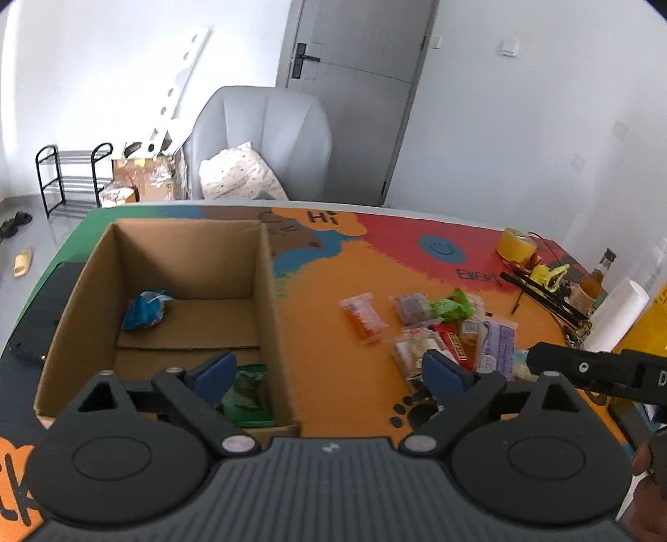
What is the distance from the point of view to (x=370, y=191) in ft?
6.983

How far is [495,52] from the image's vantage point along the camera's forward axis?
95.1 centimetres

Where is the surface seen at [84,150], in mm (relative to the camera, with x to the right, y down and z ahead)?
(-1635, -866, 1455)

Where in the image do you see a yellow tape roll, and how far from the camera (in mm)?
[517,245], 532 mm

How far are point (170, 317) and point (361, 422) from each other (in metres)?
0.213

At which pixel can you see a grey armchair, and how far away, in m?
[267,138], 0.979 m

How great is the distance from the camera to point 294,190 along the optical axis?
3.369ft

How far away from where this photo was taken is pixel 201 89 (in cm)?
146.4

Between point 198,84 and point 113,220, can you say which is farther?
point 198,84

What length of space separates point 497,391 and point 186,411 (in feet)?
0.286

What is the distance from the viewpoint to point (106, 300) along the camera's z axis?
225 mm

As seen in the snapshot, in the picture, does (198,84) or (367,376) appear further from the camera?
(198,84)

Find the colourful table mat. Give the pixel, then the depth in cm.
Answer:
(346, 334), 33.3 cm

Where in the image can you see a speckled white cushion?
(240, 175)

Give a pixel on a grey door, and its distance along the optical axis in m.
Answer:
(359,75), 1.594 m

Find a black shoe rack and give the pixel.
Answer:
(69, 181)

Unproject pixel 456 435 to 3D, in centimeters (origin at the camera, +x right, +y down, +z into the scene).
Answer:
(3.0, 3.6, 6.2)

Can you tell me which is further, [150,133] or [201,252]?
[150,133]

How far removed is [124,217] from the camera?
0.431 metres

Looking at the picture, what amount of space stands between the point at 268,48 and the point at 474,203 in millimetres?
1415

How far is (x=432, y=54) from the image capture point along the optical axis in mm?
1449

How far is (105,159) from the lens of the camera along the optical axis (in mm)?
1384

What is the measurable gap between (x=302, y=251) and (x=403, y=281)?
0.149 metres
